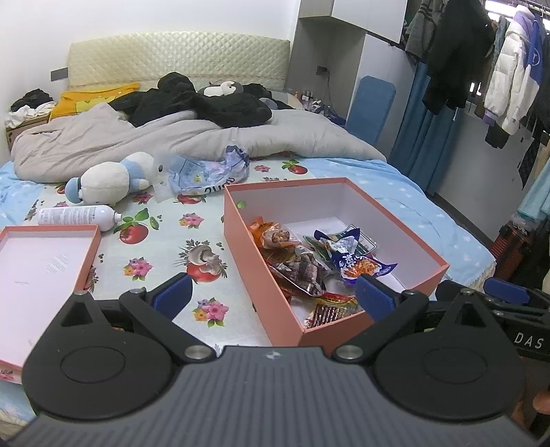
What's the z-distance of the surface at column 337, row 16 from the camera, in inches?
The estimated depth of the surface at column 337, row 16 from the camera is 53.7 inches.
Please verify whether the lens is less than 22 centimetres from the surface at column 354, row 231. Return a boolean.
False
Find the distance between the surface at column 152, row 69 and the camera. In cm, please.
In this image, the depth of the surface at column 152, row 69 is roughly 152.8 centimetres.
